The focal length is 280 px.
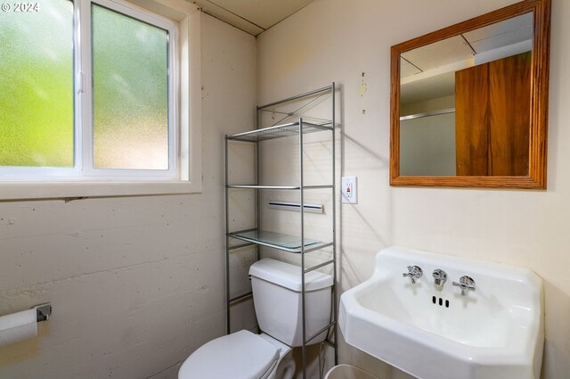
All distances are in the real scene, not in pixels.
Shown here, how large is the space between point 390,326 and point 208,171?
1.24 m

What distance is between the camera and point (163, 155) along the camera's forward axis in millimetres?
1581

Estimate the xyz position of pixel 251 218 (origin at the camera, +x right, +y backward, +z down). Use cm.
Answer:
(-22, -185, 19)

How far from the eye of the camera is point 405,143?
1.20m

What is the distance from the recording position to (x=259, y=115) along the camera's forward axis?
6.14ft

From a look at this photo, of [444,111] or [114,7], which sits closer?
[444,111]

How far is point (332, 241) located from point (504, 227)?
0.74 metres

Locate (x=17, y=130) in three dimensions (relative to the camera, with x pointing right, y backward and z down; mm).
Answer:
(-1116, -1149, -245)

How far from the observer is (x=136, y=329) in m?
1.36

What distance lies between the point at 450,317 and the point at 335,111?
105cm

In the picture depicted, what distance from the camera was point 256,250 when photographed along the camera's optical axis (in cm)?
187

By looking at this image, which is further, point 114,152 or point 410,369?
point 114,152

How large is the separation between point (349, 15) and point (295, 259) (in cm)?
135

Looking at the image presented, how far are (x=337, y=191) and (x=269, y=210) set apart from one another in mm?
544

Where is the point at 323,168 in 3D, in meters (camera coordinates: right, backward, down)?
(0.21, -1.51, -0.12)

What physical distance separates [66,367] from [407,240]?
5.13 feet

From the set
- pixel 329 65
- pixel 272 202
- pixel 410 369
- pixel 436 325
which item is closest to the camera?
pixel 410 369

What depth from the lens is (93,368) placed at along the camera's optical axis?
124cm

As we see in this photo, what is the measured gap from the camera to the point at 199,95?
158 cm

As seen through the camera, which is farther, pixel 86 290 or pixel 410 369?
pixel 86 290

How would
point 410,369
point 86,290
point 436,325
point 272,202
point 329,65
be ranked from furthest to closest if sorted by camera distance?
point 272,202 → point 329,65 → point 86,290 → point 436,325 → point 410,369

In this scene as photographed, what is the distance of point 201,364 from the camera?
3.98ft

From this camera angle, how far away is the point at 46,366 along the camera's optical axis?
3.69 ft
